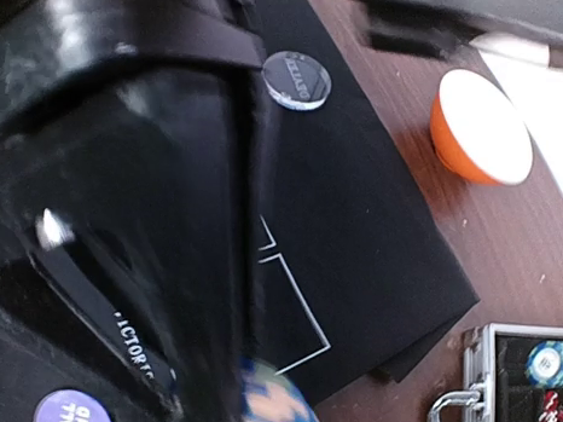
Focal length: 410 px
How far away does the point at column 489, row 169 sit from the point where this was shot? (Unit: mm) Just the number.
312
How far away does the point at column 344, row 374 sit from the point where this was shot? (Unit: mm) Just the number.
247
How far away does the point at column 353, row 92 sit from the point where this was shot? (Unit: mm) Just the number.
356
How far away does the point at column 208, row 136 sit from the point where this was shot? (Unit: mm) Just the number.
50
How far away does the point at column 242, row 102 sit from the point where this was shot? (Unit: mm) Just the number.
78
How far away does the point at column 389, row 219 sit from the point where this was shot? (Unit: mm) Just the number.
309
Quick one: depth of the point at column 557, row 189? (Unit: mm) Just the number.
442
